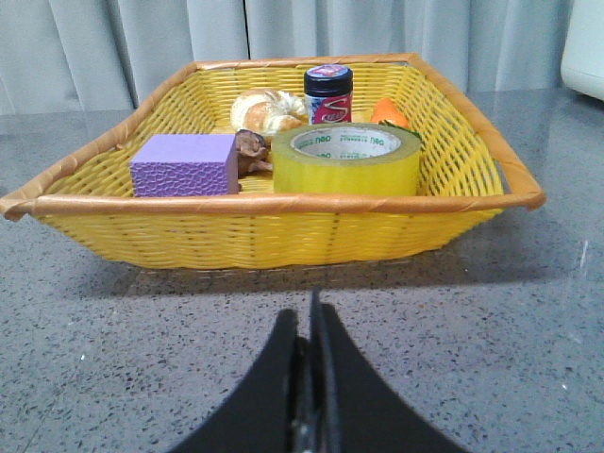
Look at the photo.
[request] So how far is the purple sponge seen at x=184, y=163 from the yellow basket seen at x=284, y=231 in millimeters? Digits only.
[reply] 82
[request] How much farther from the viewer is the spot at x=502, y=218 than the spot at x=82, y=318 in millimeters? Digits only.
[reply] 78
[request] how far the spot at x=206, y=190 from the spot at x=82, y=318
Give it in millimeters. Digits only.
[reply] 104
[request] Say which is more distant from the camera: the yellow basket seen at x=284, y=231 or the spot at x=546, y=23.
[reply] spot at x=546, y=23
[request] Tell me how far into the scene the purple sponge seen at x=184, y=163 sits, measured from the camera. Give it in millimeters. Digits only.
[reply] 292
